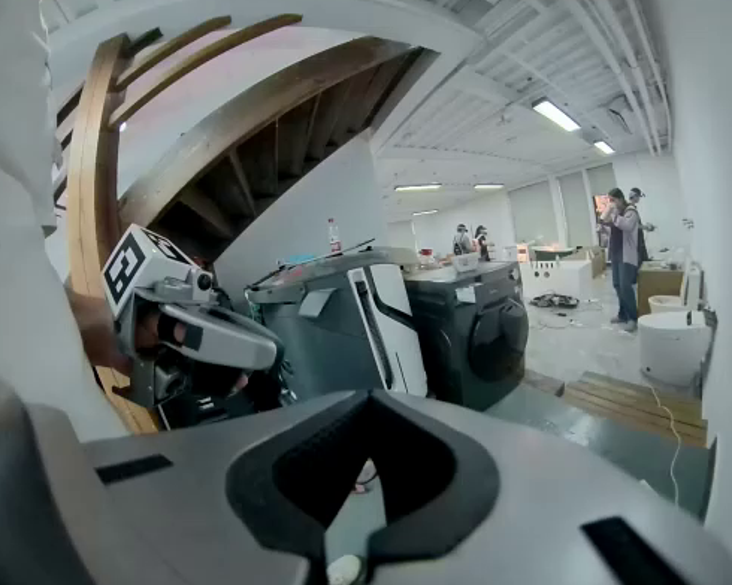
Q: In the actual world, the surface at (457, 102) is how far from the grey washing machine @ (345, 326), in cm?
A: 278.2 cm.
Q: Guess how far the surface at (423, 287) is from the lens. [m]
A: 1.247 m.
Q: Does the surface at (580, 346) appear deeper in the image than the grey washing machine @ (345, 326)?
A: Yes.
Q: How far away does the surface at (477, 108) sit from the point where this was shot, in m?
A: 2.094 m.
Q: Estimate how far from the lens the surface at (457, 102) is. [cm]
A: 197.1 cm.
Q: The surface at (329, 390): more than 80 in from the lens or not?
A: No.
